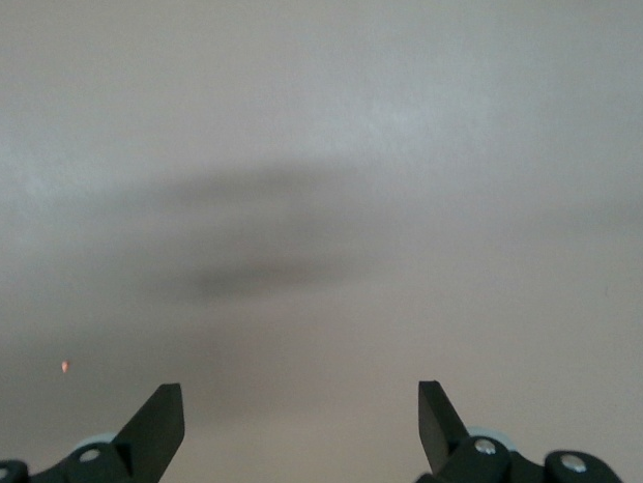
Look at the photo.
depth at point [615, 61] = 41.0 cm.
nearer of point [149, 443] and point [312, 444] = Point [149, 443].
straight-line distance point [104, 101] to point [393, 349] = 43.1 cm.
